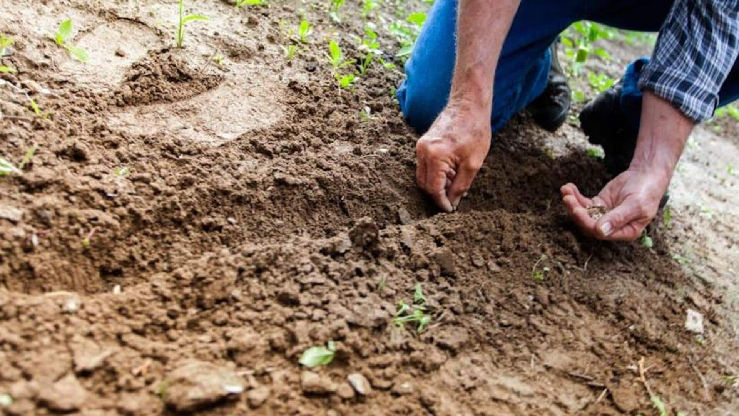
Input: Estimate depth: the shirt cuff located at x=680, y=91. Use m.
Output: 1.39 m
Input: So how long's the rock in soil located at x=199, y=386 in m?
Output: 0.09 m
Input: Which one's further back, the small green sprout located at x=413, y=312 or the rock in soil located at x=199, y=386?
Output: the small green sprout
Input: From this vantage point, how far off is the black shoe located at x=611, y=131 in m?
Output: 1.65 m
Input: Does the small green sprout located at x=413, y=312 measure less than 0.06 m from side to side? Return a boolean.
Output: true
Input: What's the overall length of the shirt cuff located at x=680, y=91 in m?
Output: 0.13 m
